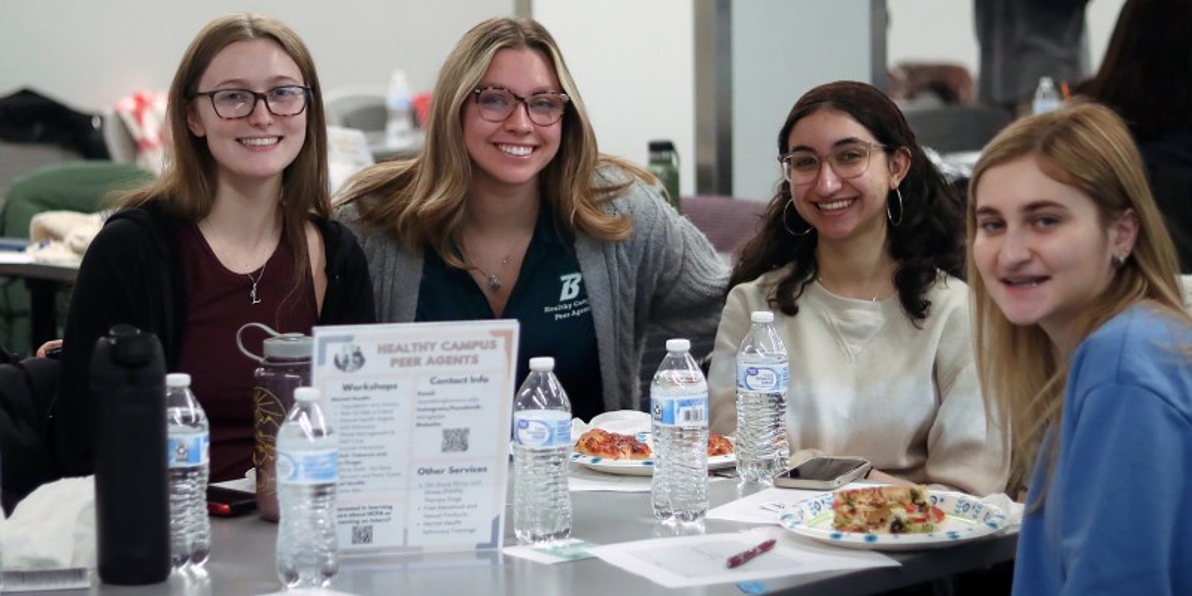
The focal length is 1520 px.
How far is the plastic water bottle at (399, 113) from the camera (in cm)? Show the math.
Edge pixels: (400, 69), (399, 147)
Actual size: about 38.8 cm
Size in the image = sqrt((400 - 399)^2 + (147 - 69)^2) = 78 px
Distance = focal length * actual size / size in the image = 1520 * 38.8 / 78 = 756.1 cm
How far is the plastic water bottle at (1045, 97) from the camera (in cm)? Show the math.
Edge pixels: (1045, 76), (1045, 112)
Actual size: about 15.5 cm
Size in the image = 112 - 76 = 36 px
Distance = focal length * actual size / size in the image = 1520 * 15.5 / 36 = 654.4 cm
